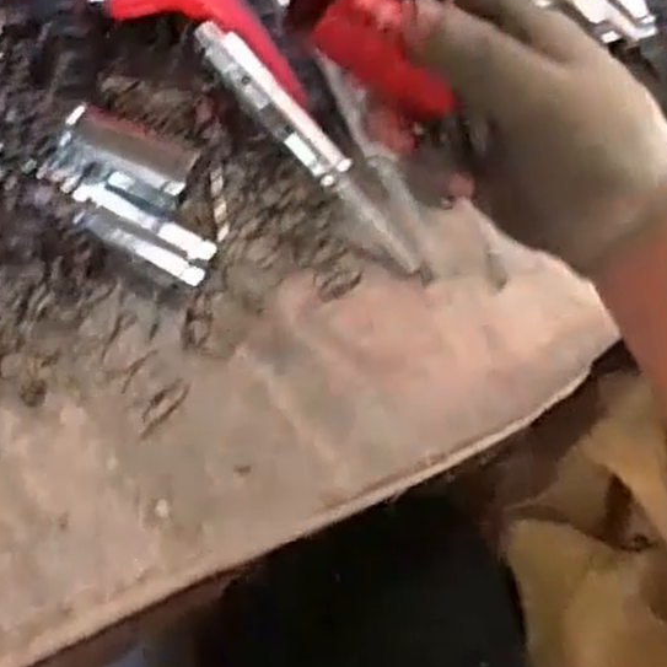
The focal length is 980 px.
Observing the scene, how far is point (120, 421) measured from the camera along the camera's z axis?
411 mm

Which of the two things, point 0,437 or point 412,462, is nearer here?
point 0,437

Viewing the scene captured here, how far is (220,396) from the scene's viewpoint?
42.6cm

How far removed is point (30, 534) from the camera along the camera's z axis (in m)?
0.377

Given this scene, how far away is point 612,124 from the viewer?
1.074 ft

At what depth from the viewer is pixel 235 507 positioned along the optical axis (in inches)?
15.78

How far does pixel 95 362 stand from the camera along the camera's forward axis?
0.418 meters

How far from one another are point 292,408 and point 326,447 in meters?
0.021

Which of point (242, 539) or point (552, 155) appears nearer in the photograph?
point (552, 155)

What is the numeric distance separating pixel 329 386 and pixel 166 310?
0.259 ft

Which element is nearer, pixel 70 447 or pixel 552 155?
pixel 552 155

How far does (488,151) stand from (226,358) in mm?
147

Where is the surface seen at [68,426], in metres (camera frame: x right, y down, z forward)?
(-0.110, 0.039, 0.404)

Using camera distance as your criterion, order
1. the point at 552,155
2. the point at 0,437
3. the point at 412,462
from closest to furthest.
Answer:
1. the point at 552,155
2. the point at 0,437
3. the point at 412,462

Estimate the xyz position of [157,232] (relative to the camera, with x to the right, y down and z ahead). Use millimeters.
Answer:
(-77, -44, 425)

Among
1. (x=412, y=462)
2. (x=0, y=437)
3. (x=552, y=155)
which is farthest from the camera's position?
(x=412, y=462)

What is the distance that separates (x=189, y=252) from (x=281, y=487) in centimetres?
10.7

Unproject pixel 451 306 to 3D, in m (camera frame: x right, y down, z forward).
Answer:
(0.053, -0.014, 0.477)

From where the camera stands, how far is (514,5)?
0.344 m

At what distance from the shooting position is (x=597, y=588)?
64.5 centimetres

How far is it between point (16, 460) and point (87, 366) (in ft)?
0.165

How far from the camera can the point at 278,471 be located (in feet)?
1.350

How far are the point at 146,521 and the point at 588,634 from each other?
351mm
